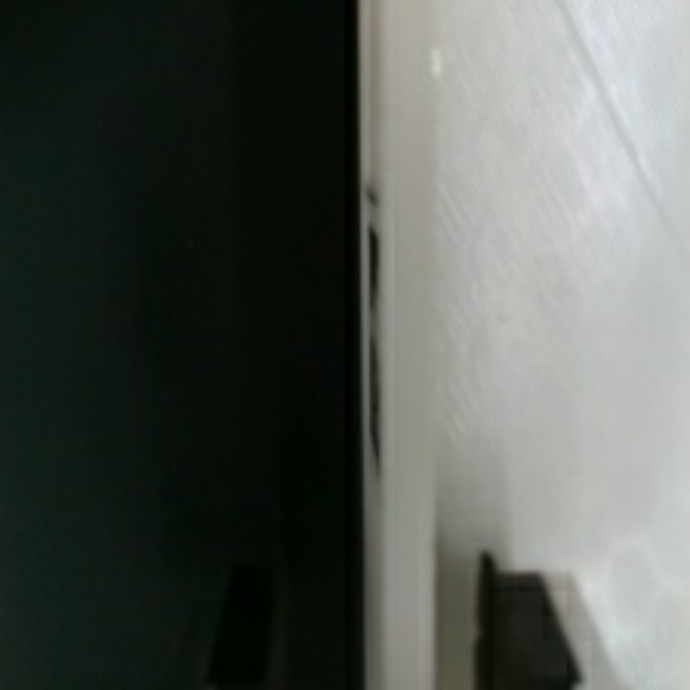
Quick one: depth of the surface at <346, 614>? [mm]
Estimated at 82 millimetres.
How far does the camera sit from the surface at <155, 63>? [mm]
Maybe 78 millimetres.
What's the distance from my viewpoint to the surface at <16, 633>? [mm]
The surface at <16, 633> sits about 88 millimetres away.
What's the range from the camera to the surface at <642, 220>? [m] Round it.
It's roughly 0.09 metres from the lens.
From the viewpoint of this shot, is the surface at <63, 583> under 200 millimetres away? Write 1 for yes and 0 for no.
1
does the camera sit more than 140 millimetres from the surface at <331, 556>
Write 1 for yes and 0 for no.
0
